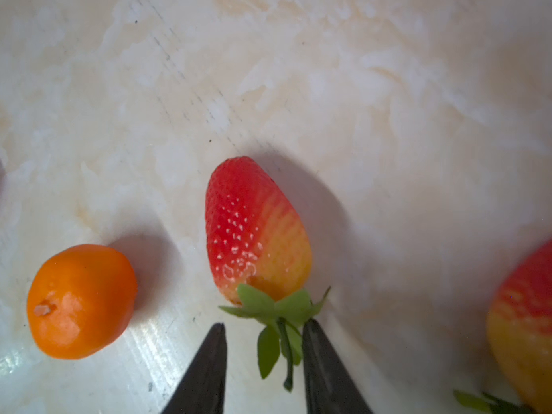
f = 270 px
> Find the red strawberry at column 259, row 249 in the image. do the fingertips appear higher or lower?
lower
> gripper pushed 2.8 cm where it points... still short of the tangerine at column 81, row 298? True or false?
false
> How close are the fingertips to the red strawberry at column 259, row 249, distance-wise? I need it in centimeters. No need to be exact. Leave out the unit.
3
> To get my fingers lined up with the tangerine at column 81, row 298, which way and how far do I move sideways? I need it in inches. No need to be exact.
left: 3
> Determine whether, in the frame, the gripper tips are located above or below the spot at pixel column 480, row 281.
below
